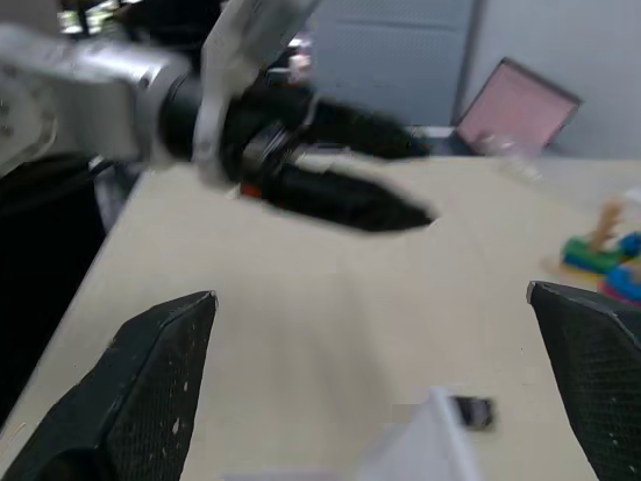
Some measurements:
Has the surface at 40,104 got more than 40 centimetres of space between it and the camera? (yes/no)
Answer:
no
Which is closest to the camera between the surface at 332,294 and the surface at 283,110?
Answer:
the surface at 283,110
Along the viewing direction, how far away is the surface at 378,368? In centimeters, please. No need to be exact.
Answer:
35 centimetres
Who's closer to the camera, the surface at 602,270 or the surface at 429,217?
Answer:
the surface at 429,217
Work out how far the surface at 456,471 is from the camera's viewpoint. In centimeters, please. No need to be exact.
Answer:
17 centimetres
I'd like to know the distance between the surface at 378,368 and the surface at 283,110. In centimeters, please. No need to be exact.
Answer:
21 centimetres
